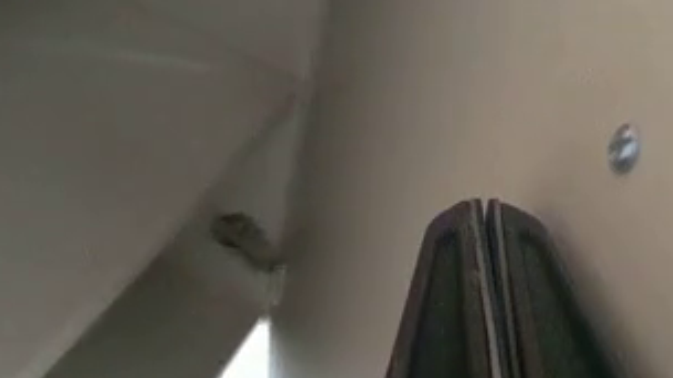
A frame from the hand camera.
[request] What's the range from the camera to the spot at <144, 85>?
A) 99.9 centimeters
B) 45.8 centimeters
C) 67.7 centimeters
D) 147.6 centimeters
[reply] B) 45.8 centimeters
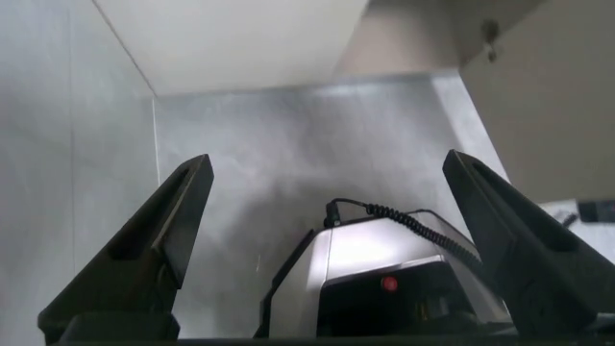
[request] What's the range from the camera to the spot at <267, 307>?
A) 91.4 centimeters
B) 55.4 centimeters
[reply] B) 55.4 centimeters
